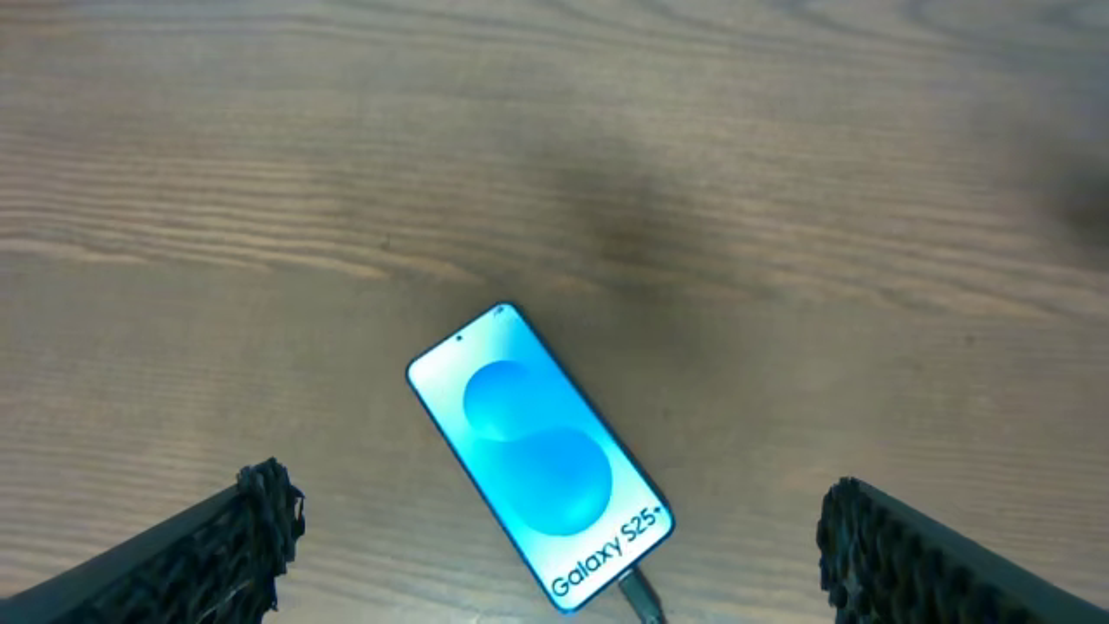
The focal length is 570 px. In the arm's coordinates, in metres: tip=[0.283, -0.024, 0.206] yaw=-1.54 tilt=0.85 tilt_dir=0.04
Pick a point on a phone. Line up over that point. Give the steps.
Phone: pixel (576, 501)
Going straight down, the gripper lands at: (558, 536)
Error right in the picture ≈ 0.010 m
Error up in the picture ≈ 0.017 m
Picture right, in the arm's axes = (cos(yaw), sin(yaw)) = (cos(-1.54), sin(-1.54)) = (0.031, -1.000)
Picture up, in the arm's axes = (-sin(yaw), cos(yaw)) = (1.000, 0.031)
Move = error right · picture right + error up · picture up = 0.010 · (0.031, -1.000) + 0.017 · (1.000, 0.031) = (0.017, -0.009) m
New position = tip + move = (0.283, -0.024) + (0.017, -0.009) = (0.300, -0.033) m
Length of the move = √(0.017² + (-0.009)²) = 0.019 m
Lined up to begin with (within 0.02 m)? 0.019 < 0.02, so yes
